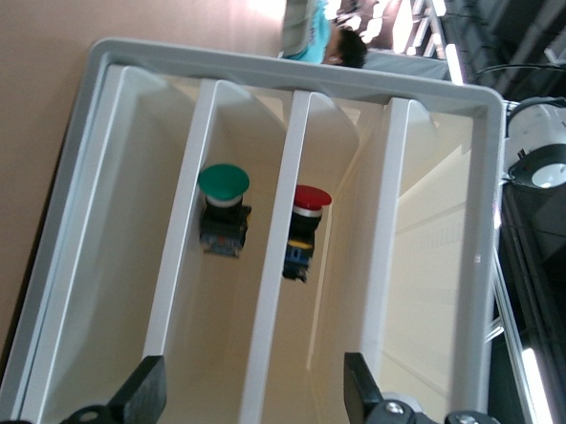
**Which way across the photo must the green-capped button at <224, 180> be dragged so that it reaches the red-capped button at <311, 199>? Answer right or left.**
right

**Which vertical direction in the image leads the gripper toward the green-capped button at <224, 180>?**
up

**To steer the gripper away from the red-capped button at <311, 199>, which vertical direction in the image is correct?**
down

